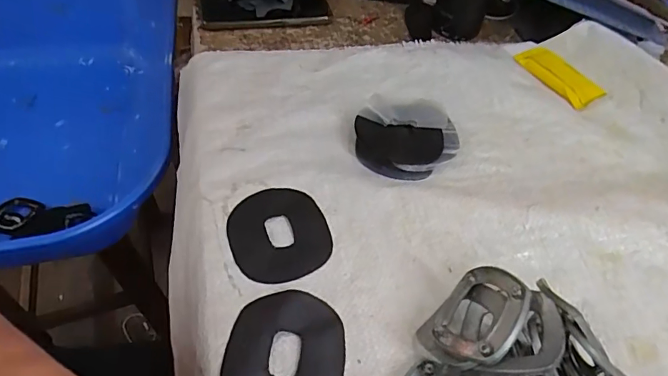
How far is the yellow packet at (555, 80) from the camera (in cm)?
54.3
